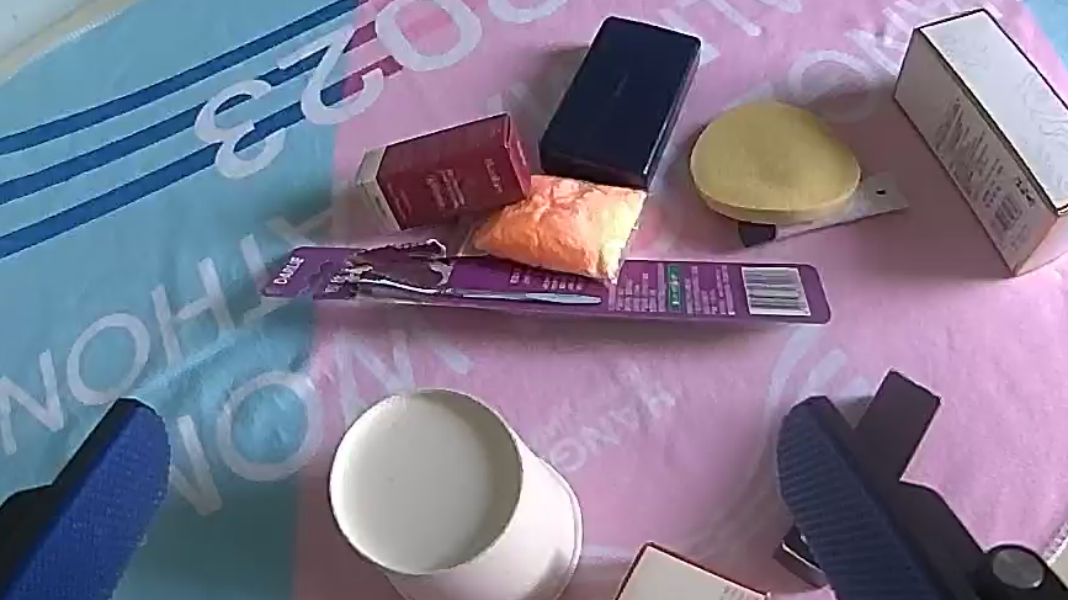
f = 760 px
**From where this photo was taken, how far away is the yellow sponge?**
31.2 cm.

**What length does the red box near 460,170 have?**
6.8 cm.

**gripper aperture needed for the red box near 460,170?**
3.7 cm.

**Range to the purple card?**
28.3 cm.

